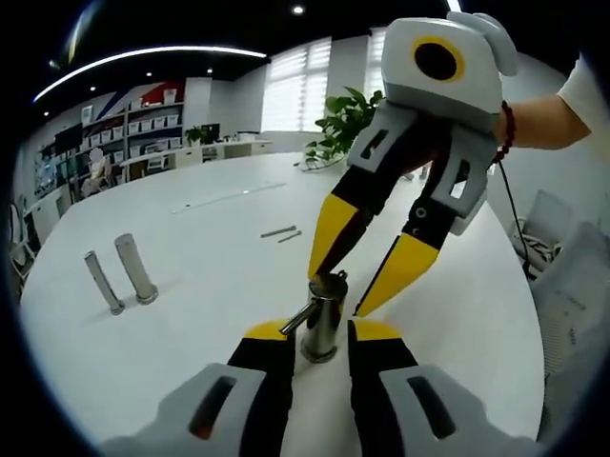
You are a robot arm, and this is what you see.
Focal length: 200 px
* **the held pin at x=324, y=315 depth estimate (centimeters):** 9.8
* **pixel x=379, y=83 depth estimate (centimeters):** 201.3
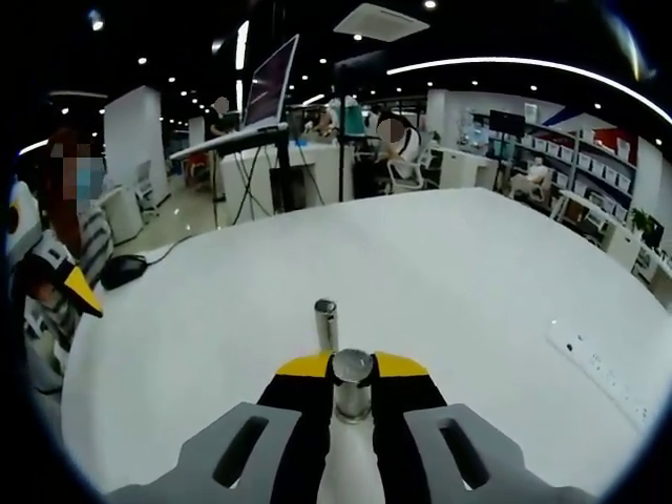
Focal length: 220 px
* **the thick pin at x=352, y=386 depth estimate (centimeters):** 9.2
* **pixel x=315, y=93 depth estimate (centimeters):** 430.2
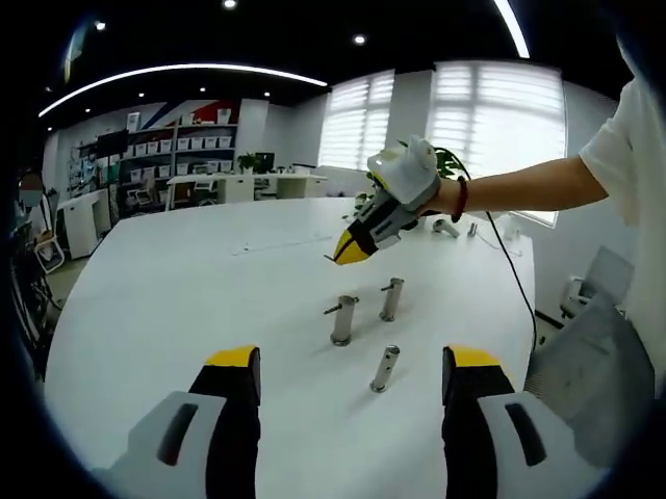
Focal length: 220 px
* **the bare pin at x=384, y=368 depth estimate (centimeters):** 18.8
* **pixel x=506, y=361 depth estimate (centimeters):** 23.8
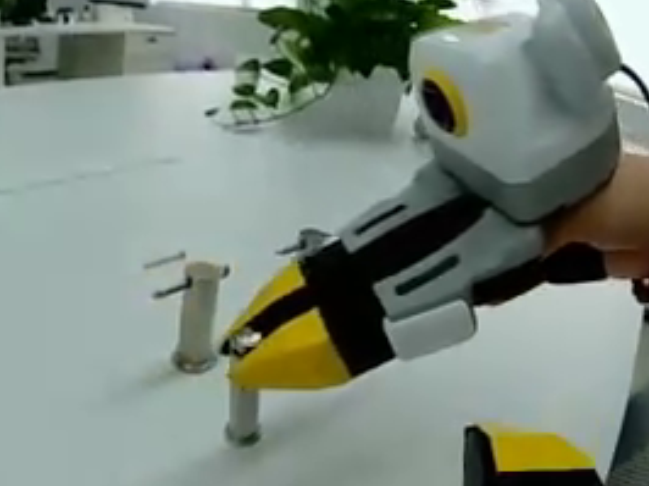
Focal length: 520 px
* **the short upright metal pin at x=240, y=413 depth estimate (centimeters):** 23.6
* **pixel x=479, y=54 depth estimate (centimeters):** 16.4
